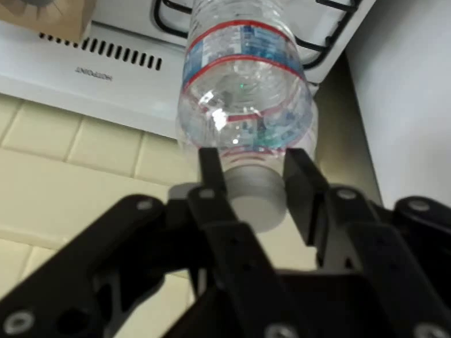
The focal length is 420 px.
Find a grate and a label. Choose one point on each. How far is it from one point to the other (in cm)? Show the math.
Grate: pixel (117, 52), depth ≈ 55.1 cm
Label: pixel (237, 39), depth ≈ 19.9 cm
Difference across the image ≈ 12.0 cm
Depth difference = 55.1 - 19.9 = 35.2 cm
Total distance = √(difference across the image² + depth difference²) = √(12.0² + 35.2²) = 37.2 cm
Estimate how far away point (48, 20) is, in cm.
42.6
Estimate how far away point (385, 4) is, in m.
0.550
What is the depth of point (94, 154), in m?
0.526
